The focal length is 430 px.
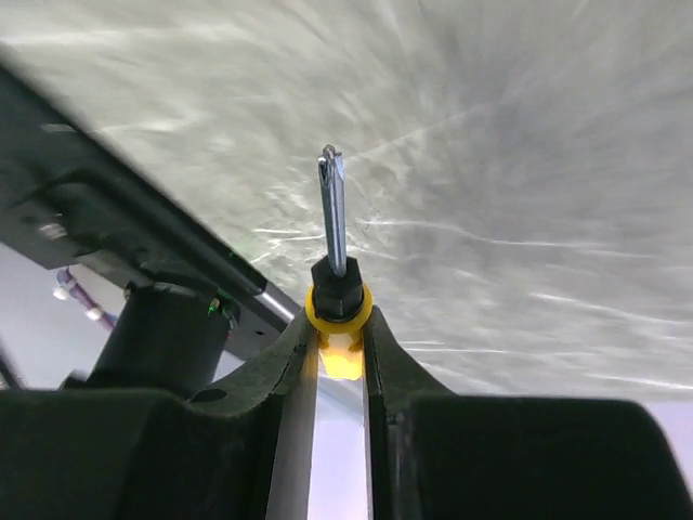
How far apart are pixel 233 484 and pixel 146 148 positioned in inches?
6.32

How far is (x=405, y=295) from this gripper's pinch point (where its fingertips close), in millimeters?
103

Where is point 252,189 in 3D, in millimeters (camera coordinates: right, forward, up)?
(-45, 188, 30)

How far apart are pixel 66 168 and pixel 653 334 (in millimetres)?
317

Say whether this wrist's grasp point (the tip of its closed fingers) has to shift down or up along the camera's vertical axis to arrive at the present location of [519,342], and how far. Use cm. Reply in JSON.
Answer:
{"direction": "down", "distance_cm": 3.7}

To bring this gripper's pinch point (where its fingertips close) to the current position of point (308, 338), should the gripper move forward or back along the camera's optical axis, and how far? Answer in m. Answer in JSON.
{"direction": "back", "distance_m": 0.041}

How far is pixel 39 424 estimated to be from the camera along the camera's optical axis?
0.032 m

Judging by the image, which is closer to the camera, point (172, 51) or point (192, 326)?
point (172, 51)

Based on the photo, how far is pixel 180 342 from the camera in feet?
0.734

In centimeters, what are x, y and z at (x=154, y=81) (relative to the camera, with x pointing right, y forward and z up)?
(-7.0, 14.7, 6.1)

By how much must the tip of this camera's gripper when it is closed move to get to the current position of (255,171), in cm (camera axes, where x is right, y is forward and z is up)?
(-3.7, 2.9, 5.4)

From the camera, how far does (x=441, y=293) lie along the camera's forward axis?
0.782 ft

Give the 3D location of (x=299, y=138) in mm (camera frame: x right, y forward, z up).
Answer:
(-21, 159, 45)

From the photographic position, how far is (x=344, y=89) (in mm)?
139

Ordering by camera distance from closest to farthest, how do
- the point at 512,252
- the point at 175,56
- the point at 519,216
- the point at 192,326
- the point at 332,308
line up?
the point at 332,308 < the point at 175,56 < the point at 519,216 < the point at 512,252 < the point at 192,326

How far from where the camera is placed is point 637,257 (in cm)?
18.9

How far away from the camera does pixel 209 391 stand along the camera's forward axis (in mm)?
72

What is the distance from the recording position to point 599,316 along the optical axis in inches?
9.29

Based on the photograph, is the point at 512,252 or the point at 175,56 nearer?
the point at 175,56

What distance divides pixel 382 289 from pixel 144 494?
215mm

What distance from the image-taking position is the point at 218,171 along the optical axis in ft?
0.594

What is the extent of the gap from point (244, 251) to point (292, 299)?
55 millimetres

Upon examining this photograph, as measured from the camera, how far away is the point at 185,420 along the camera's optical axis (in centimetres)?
3.8

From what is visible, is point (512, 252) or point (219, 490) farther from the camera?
point (512, 252)

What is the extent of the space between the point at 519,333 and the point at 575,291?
0.184 ft

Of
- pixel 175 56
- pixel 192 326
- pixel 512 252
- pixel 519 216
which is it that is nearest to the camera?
pixel 175 56

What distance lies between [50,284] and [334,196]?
0.300 meters
